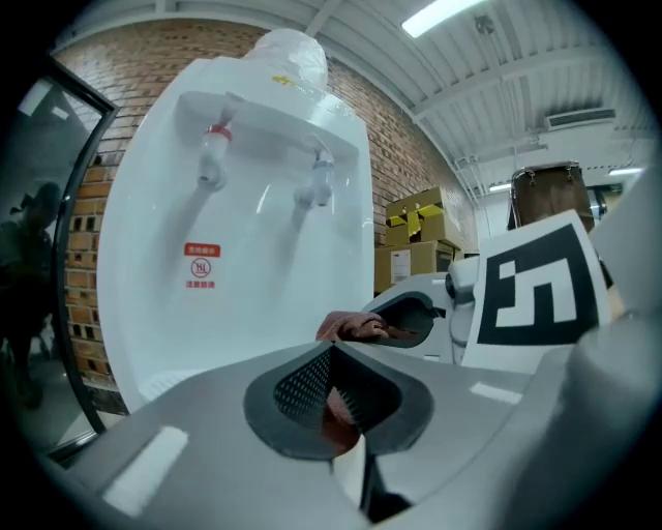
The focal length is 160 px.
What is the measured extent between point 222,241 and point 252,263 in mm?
37

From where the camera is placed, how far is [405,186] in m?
1.078

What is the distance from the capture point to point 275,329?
0.160 meters

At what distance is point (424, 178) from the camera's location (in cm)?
132.9

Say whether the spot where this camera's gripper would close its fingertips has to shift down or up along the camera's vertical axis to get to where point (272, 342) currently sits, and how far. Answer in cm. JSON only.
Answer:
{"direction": "down", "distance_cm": 3.3}

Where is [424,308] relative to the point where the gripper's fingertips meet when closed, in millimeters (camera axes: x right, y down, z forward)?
(75, -14, 11)

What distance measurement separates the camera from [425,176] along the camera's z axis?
1.352m

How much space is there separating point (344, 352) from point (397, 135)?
5.576 feet

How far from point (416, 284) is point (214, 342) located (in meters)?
0.205

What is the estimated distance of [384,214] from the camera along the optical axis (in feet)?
2.943

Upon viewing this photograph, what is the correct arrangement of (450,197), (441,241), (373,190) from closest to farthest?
(441,241) → (373,190) → (450,197)

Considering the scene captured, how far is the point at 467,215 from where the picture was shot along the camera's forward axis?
2588mm

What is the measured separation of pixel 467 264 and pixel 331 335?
0.116 meters

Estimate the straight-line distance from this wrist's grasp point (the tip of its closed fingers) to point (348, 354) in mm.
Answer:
24

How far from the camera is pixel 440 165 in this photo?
1760 millimetres

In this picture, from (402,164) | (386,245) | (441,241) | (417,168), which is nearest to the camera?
(441,241)

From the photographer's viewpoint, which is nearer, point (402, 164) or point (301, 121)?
point (301, 121)

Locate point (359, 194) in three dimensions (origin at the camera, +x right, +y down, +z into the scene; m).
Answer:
(0.041, -0.096, 0.202)

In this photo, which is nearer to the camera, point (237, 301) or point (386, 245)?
point (237, 301)

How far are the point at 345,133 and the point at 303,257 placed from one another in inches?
7.49

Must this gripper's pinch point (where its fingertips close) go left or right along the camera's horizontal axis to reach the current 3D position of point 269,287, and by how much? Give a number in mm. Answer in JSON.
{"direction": "left", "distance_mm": 72}

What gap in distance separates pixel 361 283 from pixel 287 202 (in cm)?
13.7

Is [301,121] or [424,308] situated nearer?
[424,308]

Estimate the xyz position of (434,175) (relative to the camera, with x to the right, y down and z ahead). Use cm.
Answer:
(128.5, -108.7, 154.6)

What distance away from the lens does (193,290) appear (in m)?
0.118

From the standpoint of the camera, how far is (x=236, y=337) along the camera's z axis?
13.6 cm

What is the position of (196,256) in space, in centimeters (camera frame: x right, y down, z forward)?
(-12.6, -0.8, 12.0)
